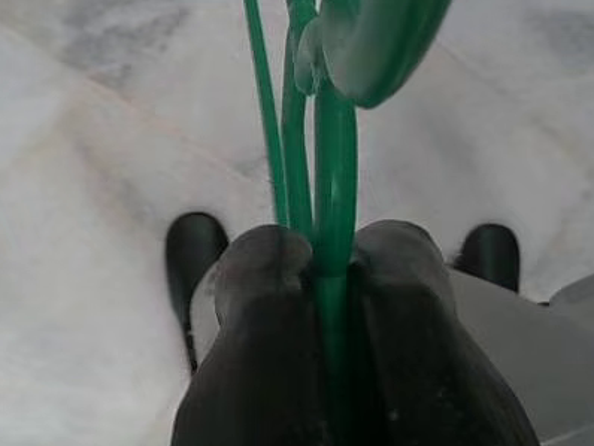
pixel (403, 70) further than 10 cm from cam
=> Nope.
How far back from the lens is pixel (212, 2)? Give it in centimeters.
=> 61.5 cm.
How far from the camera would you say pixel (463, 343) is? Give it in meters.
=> 0.069 m.
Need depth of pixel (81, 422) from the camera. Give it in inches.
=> 23.9 in.
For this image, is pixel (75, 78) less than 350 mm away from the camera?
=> Nope.
